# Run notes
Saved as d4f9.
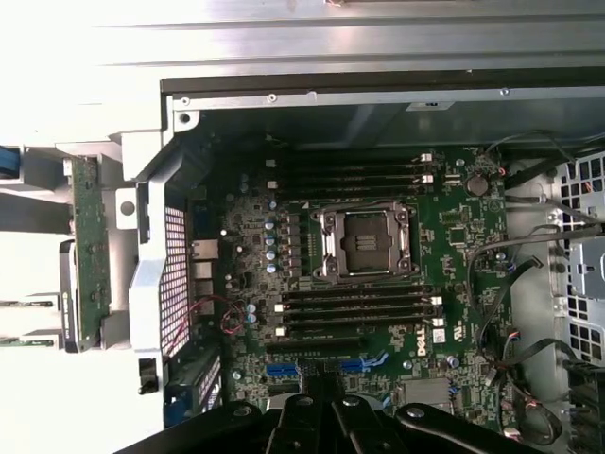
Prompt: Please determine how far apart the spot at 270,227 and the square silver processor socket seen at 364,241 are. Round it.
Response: 4 inches

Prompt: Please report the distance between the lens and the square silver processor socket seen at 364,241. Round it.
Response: 14 inches

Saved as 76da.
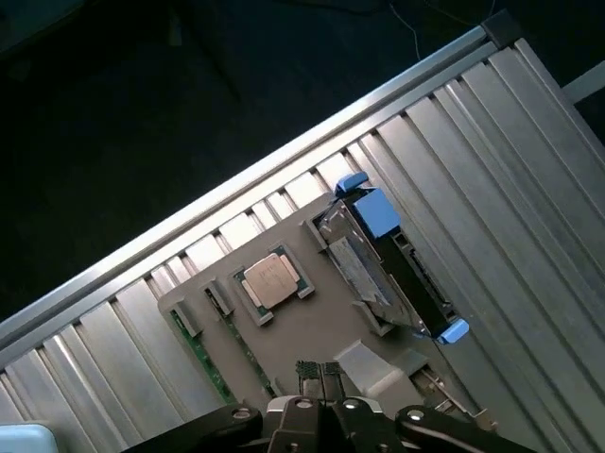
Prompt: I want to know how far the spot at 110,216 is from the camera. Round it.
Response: 47 inches

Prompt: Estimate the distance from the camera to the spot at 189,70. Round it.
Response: 51 inches

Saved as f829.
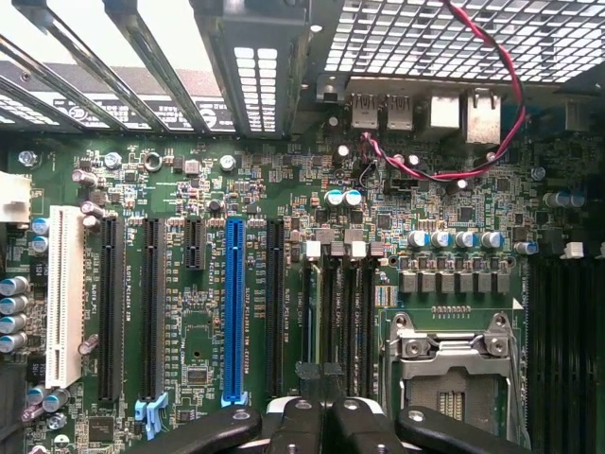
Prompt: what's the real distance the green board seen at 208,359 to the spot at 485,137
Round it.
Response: 7 inches

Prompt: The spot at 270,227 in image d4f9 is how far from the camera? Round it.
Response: 14 inches

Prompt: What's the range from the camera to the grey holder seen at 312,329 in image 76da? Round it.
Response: 14 inches

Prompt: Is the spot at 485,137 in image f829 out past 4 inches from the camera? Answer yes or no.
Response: yes

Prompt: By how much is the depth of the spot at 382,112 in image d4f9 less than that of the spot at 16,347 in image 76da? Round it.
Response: 3 inches

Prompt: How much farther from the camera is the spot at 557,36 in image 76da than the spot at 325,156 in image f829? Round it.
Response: 48 inches

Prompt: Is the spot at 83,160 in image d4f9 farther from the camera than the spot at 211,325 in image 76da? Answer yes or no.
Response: no

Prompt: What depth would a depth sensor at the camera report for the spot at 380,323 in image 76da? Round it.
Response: 13 inches

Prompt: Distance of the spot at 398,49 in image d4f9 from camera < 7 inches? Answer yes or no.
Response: no

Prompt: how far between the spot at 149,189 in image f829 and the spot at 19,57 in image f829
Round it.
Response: 3 inches

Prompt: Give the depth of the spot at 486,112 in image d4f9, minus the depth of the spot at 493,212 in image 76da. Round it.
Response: -5 inches

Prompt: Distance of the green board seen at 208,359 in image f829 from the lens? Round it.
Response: 8 inches

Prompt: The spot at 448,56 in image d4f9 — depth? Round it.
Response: 15 inches

